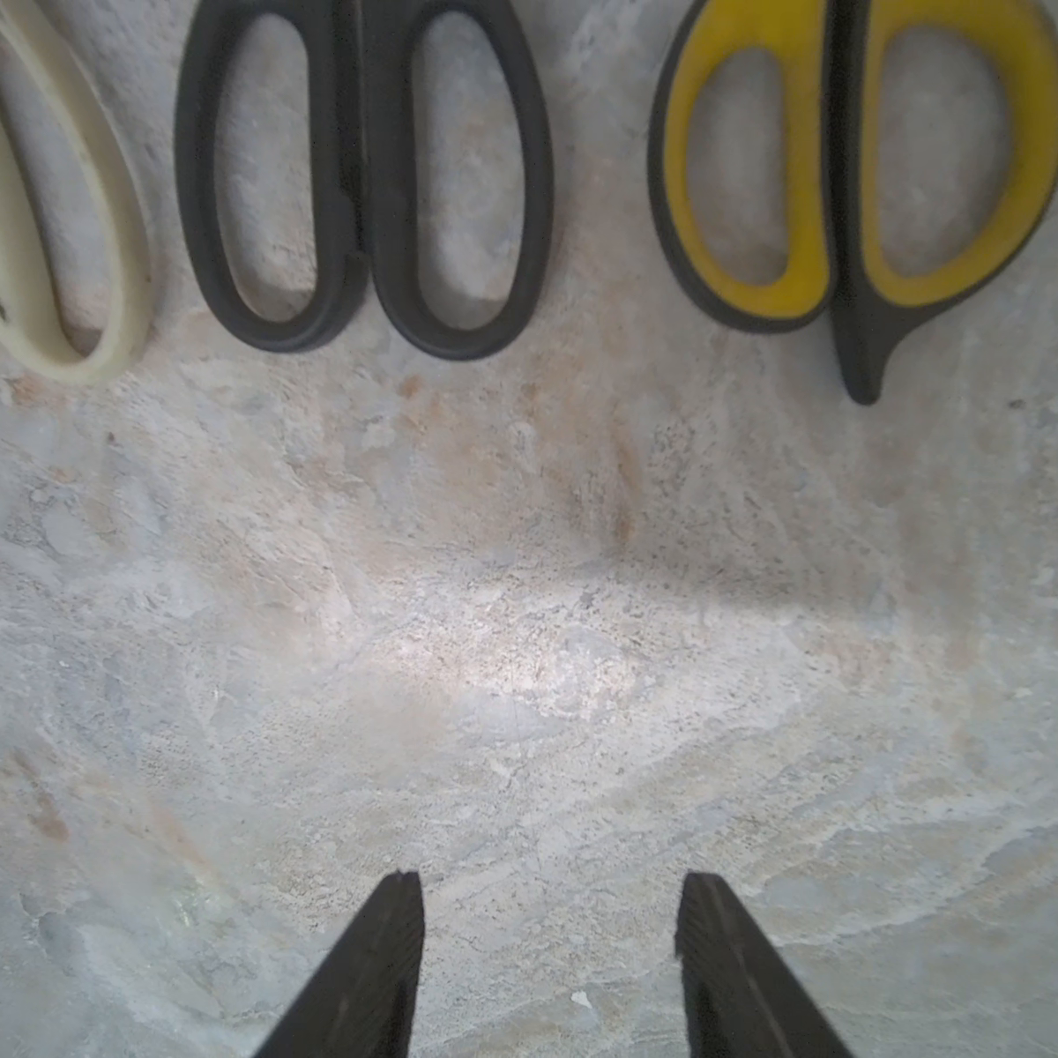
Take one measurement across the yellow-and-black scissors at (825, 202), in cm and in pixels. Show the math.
Physical span ≈ 6.7 cm
Edges: (651, 202), (1047, 202)
Span in pixels = 1047 - 651 = 396 px
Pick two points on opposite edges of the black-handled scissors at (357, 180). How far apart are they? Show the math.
Physical span ≈ 7.4 cm
Edges: (176, 180), (552, 180)
Span in pixels = 552 - 176 = 376 px
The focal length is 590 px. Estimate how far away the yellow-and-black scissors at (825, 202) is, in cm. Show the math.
Depth = focal length · physical span / span in pixels = 590 · 6.7 / 396 = 10.0 cm
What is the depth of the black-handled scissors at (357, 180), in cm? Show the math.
Depth = focal length · physical span / span in pixels = 590 · 7.4 / 376 = 11.6 cm
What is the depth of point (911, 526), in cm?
12.8
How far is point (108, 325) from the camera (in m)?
0.12
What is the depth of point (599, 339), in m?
0.12
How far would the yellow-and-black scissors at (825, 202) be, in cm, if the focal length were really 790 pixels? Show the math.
Depth = focal length · physical span / span in pixels = 790 · 6.7 / 396 = 13.4 cm
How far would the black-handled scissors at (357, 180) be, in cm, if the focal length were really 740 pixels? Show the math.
Depth = focal length · physical span / span in pixels = 740 · 7.4 / 376 = 14.6 cm
